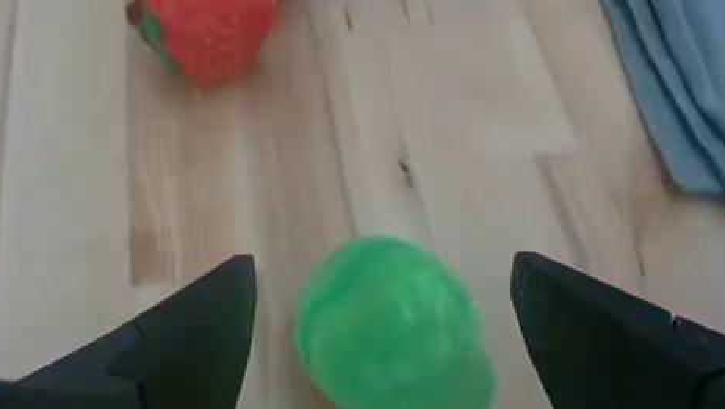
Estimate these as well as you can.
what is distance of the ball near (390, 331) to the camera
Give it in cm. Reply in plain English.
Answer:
The ball near (390, 331) has a depth from the camera of 13.1 cm.
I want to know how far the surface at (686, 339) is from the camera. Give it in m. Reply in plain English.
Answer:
The surface at (686, 339) sits 0.069 m from the camera.
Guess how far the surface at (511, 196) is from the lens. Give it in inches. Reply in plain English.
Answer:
The surface at (511, 196) sits 7.8 in from the camera.
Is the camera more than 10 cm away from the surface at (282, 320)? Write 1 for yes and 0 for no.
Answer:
1
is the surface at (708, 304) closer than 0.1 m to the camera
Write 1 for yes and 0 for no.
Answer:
0
